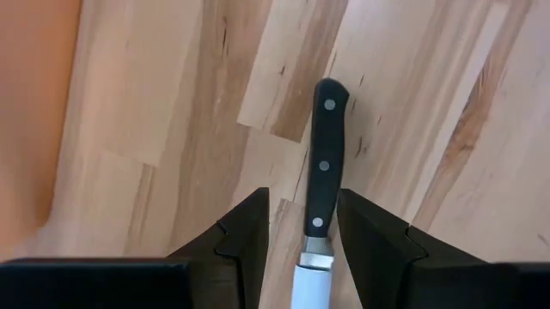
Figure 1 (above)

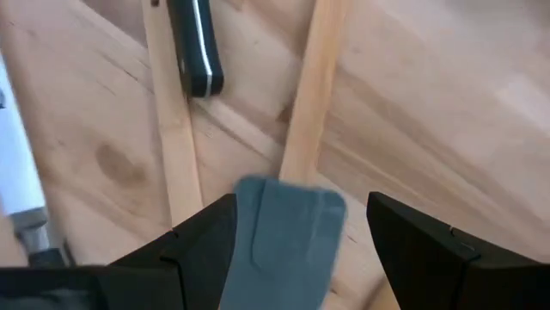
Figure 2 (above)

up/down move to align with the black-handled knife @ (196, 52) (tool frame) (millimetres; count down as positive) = -55
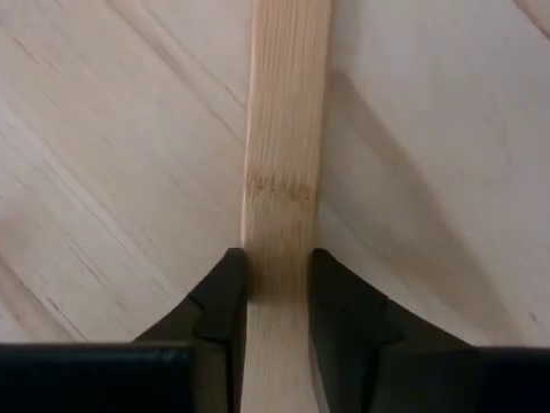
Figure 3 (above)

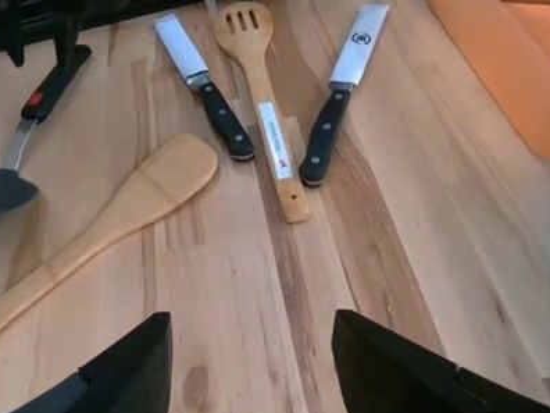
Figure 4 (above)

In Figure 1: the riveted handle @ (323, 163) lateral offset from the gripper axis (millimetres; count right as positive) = 18
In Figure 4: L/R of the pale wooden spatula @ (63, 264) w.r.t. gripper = left
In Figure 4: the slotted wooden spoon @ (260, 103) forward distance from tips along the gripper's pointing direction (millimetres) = 328
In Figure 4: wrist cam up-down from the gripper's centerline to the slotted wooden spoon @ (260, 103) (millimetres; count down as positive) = -36
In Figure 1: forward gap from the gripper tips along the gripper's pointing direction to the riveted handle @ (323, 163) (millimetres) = 63
